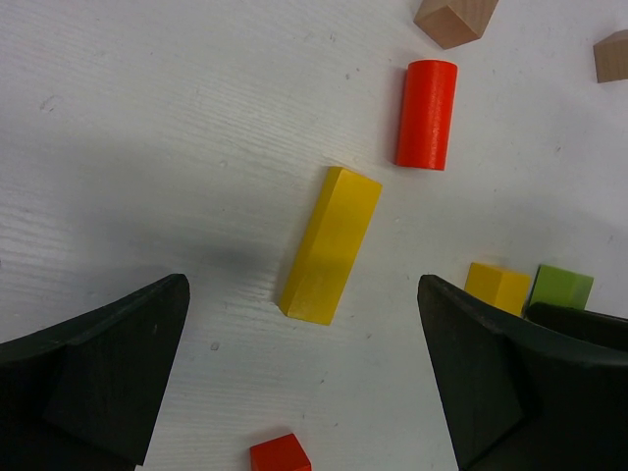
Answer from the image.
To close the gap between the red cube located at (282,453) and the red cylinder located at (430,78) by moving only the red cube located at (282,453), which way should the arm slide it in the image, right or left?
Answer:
right
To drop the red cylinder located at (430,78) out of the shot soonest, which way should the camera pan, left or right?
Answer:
left
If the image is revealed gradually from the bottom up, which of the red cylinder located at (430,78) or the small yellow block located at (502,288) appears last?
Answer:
the red cylinder
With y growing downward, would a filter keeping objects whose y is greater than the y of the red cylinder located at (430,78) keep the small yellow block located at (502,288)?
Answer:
yes
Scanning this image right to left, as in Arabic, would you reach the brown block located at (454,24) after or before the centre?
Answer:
before
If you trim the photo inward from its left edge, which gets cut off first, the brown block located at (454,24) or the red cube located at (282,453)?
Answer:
the red cube
